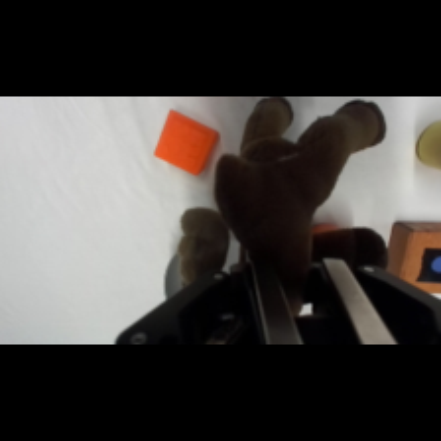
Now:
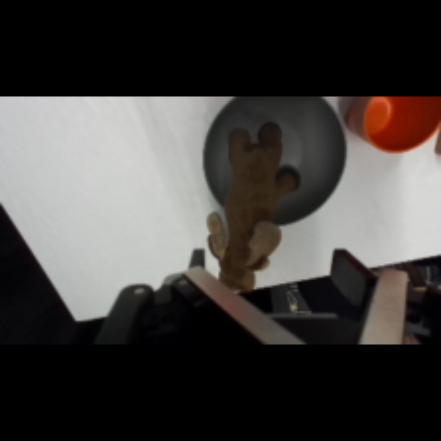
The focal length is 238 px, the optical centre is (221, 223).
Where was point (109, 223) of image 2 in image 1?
[71, 316]
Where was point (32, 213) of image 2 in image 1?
out of view
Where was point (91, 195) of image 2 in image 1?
[54, 290]
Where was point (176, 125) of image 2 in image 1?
[142, 235]
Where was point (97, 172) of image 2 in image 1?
[61, 269]
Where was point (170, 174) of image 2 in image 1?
[135, 276]
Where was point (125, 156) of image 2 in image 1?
[90, 257]
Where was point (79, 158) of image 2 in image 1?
[44, 256]
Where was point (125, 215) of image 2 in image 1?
[87, 309]
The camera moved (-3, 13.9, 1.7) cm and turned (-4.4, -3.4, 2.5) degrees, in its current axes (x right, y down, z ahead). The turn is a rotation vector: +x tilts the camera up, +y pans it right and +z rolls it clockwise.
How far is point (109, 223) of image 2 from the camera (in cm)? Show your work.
Same point in image 1: (71, 316)
Lens distortion: small
With the camera's turn undone = (71, 316) rotated by (4.4, 3.4, -2.5) degrees = (97, 299)
Disparity in y = 299 − 223 = 76 px
Pixels from centre = 299 − 223 = 76 px
Depth = (focal length × move down − pixels from centre × move ahead) / disparity = (238 × 13.9 − 76 × 1.7) / 76 = (3308.2 − 129.2) / 76 = 3179 / 76 = 41.8 cm
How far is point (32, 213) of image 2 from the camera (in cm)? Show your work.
Same point in image 1: out of view, so can't triangulate
Depth by eye ≈ 43.1 cm
